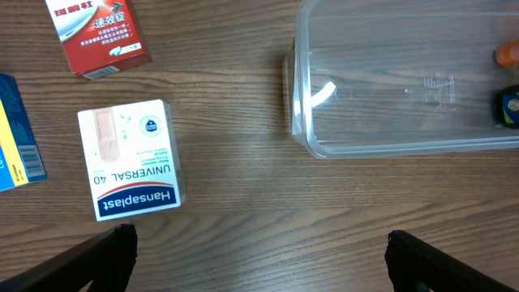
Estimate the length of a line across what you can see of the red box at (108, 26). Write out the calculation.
Real size ~ 7.4 cm
Edge pixels: (61, 43), (135, 18)
Size in pixels = sqrt((135 - 61)**2 + (43 - 18)**2) = 78 px
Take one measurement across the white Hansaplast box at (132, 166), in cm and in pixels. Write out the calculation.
Real size ~ 10.7 cm
Edge pixels: (122, 105), (141, 214)
Size in pixels = sqrt((141 - 122)**2 + (214 - 105)**2) = 111 px
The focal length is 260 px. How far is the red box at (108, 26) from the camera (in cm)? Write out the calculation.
Depth = focal length * real size / size in pixels = 260 * 7.4 / 78 = 24.7 cm
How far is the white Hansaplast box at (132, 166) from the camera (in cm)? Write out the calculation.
Depth = focal length * real size / size in pixels = 260 * 10.7 / 111 = 25.1 cm
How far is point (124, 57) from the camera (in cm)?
25.7
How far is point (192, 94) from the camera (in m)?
0.292
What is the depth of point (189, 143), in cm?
29.2
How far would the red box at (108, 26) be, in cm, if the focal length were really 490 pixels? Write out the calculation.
Depth = focal length * real size / size in pixels = 490 * 7.4 / 78 = 46.5 cm
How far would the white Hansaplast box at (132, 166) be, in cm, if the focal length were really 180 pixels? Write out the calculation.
Depth = focal length * real size / size in pixels = 180 * 10.7 / 111 = 17.4 cm
